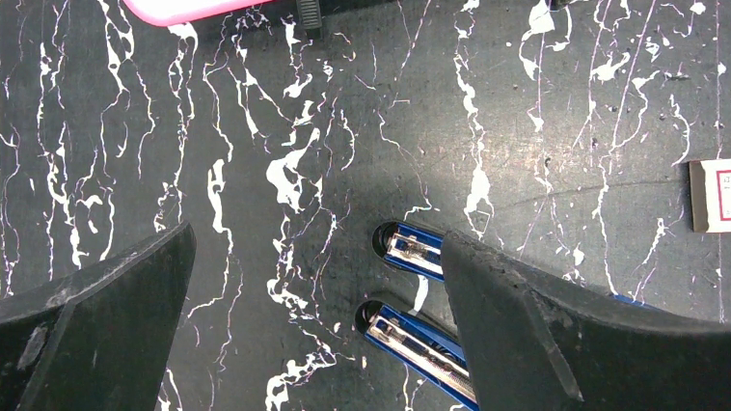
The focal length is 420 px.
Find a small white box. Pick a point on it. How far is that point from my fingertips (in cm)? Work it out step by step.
Where the fingertips would meet: pixel (314, 233), depth ≈ 14.9 cm
Small white box: pixel (713, 174), depth ≈ 21.8 cm
Forward = object depth - fingertip depth = 21.8 - 14.9 = 6.9 cm
Right of the fingertips ≈ 21.0 cm
Down from the fingertips ≈ -2.3 cm
Straight-line distance = √(forward² + right² + down²) = √(6.9² + 21.0² + (-2.3)²) = 22.2 cm
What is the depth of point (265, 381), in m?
0.291
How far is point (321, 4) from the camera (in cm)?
28.3
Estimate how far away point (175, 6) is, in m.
0.258
